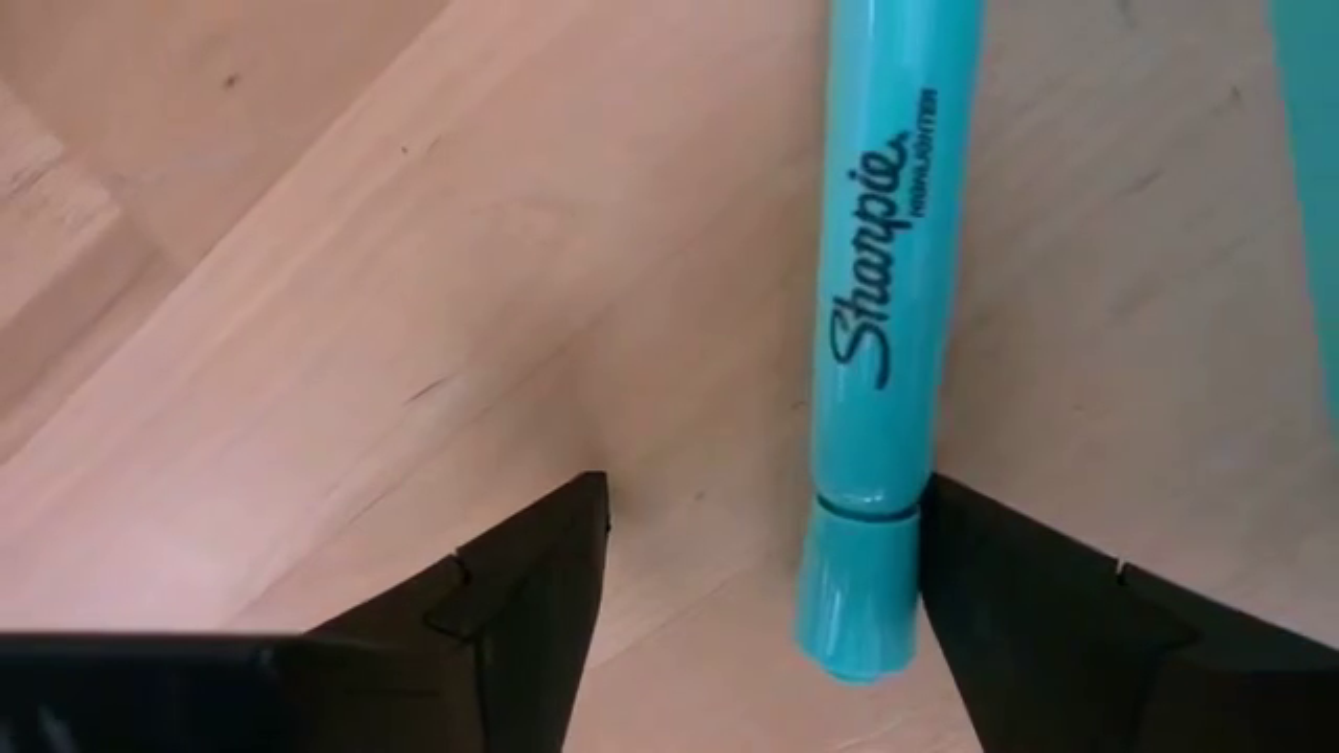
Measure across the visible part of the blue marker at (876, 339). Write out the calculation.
Real span ≈ 1.6 cm
Edges: (816, 336), (944, 343)
Span in the image = √((944 − 816)² + (343 − 336)²) = 128 px
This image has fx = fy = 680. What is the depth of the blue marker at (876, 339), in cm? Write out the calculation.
Depth = focal length × real span / span in the image = 680 × 1.6 / 128 = 8.5 cm
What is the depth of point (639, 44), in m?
0.092
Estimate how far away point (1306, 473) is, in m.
0.100
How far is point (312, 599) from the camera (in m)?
0.117
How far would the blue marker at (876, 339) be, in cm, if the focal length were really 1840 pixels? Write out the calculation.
Depth = focal length × real span / span in the image = 1840 × 1.6 / 128 = 23.0 cm
